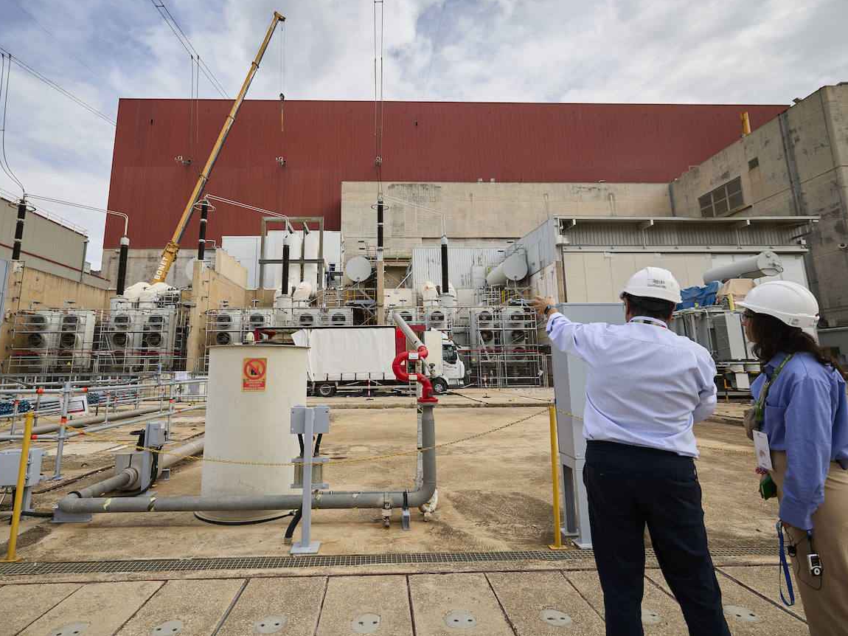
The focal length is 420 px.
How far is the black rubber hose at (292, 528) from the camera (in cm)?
371.7
